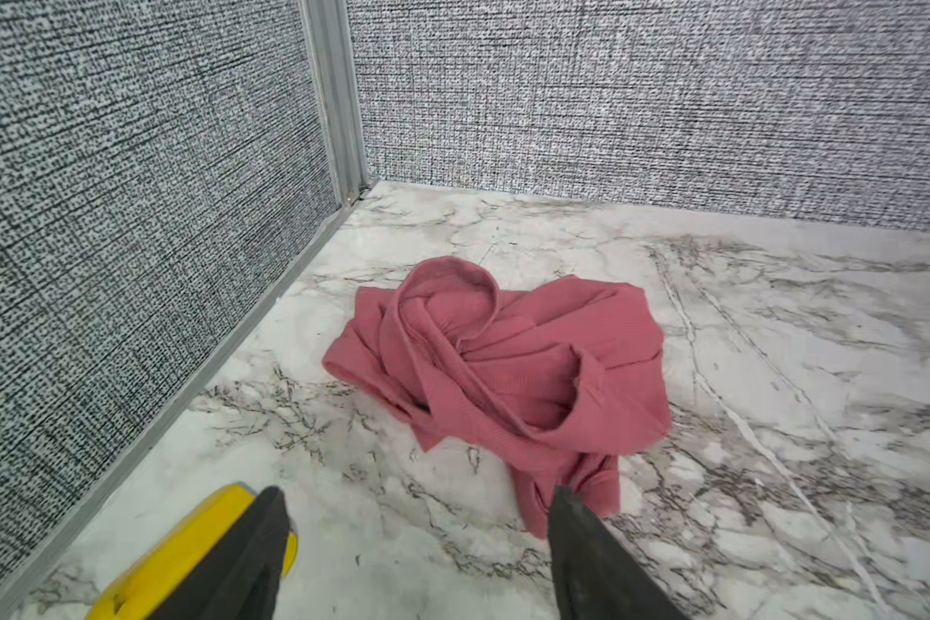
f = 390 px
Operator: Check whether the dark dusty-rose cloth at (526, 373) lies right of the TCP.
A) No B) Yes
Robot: B)
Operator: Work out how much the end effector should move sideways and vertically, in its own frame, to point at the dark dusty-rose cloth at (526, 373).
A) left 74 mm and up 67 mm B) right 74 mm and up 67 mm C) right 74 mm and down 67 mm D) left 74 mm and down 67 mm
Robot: C)
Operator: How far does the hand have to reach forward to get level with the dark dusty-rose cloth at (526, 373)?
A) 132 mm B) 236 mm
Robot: A)
